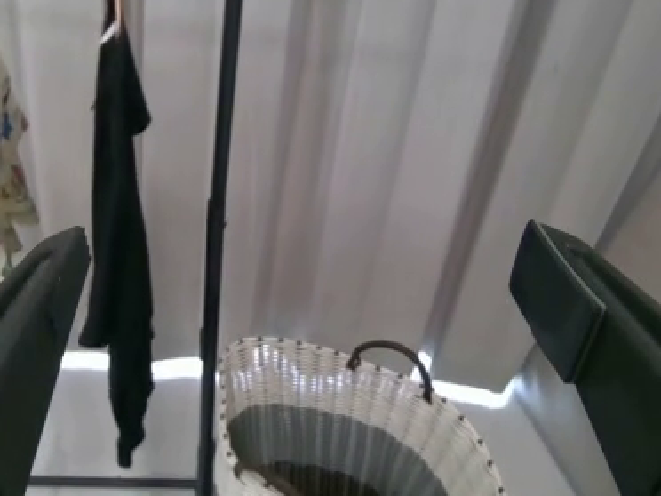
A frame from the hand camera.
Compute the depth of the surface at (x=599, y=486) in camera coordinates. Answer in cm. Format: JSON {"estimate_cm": 137.9}
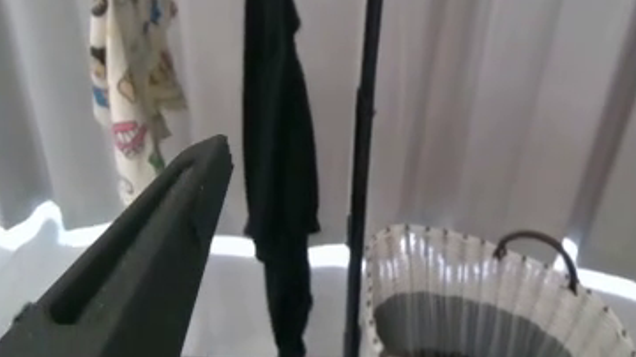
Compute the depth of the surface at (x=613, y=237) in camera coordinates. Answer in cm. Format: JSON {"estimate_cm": 137.0}
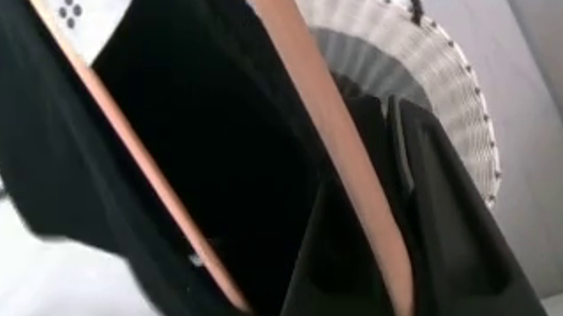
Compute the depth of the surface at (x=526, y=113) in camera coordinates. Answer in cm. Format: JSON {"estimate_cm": 135.8}
